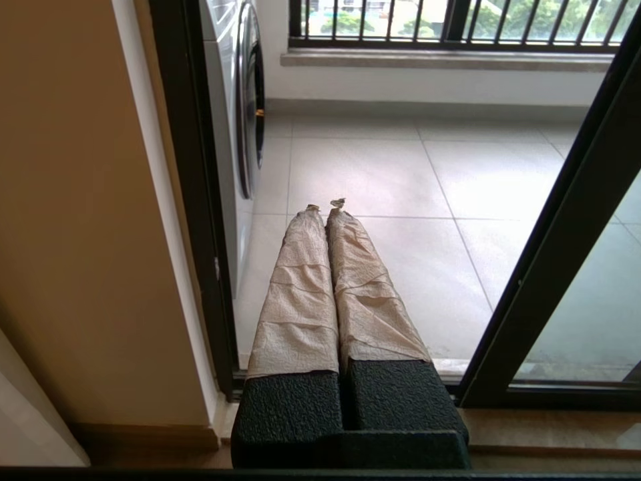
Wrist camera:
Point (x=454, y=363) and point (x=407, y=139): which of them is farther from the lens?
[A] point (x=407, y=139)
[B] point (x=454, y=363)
A
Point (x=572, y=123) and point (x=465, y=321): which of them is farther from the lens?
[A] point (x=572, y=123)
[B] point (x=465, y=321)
A
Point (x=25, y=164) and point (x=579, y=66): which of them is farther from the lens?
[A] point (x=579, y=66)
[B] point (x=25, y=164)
A
